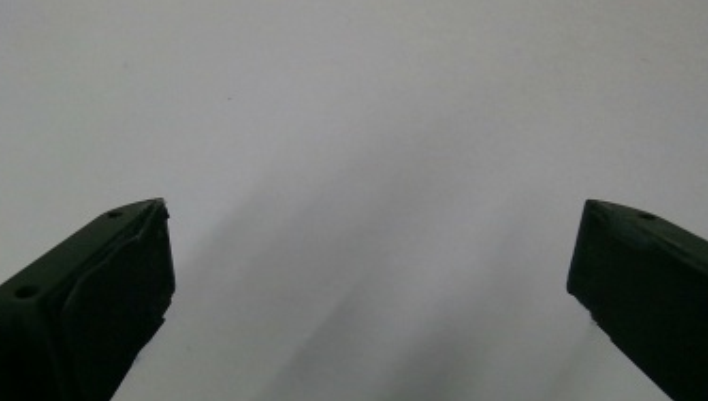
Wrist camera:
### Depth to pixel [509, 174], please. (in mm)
about 155 mm

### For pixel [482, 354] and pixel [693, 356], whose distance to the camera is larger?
pixel [482, 354]

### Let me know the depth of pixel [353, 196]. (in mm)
about 156 mm

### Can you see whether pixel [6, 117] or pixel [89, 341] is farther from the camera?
pixel [6, 117]

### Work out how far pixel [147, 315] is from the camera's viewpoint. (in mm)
about 78 mm

